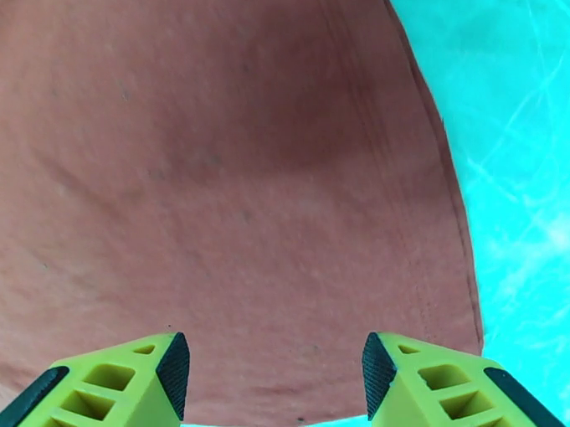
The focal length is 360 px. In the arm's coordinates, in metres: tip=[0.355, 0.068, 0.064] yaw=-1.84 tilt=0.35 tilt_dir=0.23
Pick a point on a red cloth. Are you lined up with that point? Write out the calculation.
Red cloth: at (186, 132)
Spot straight below the gripper: (303, 270)
Gap right in the picture: about -0.048 m
Gap up in the picture: about 0.056 m
Picture right, in the arm's axes = (cos(yaw), sin(yaw)) = (cos(-1.84), sin(-1.84)) = (-0.266, -0.964)
Picture up, in the arm's axes = (-sin(yaw), cos(yaw)) = (0.964, -0.266)
Move = gap right * picture right + gap up * picture up = -0.048 * (-0.266, -0.964) + 0.056 * (0.964, -0.266) = (0.067, 0.031) m
Goal = tip + move = (0.355, 0.068) + (0.067, 0.031) = (0.422, 0.099) m
Length of the move = sqrt(0.067^2 + 0.031^2) = 0.074 m
Lined up (within 0.02 m)? 0.074 >= 0.02, so no
